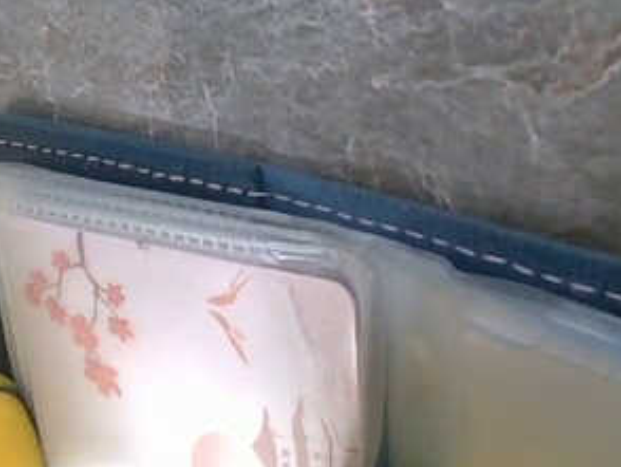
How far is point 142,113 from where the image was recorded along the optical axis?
4.11 inches

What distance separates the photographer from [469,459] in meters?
0.078

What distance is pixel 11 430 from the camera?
0.391 ft

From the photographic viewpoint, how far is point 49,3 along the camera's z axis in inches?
4.29

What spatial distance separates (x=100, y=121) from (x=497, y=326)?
2.48 inches

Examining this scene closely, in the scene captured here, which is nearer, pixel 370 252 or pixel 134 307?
pixel 370 252

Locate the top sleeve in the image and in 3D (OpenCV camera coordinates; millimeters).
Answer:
(208, 343), at (-11, 12, 94)

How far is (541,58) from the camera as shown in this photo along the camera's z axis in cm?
7.0

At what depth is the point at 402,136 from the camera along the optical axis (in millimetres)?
81

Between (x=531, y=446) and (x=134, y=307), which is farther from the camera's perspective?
(x=134, y=307)

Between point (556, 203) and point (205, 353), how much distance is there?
0.143ft

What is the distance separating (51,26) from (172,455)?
58mm

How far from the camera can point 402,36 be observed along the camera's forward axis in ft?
0.255

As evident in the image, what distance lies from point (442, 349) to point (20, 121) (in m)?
0.071

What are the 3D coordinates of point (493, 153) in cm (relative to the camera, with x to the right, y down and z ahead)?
(1.7, -0.7, 7.6)

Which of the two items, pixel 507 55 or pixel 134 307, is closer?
pixel 507 55

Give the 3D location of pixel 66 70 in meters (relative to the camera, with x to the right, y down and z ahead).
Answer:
(-0.032, -0.022, 0.111)

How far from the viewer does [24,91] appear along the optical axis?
119mm
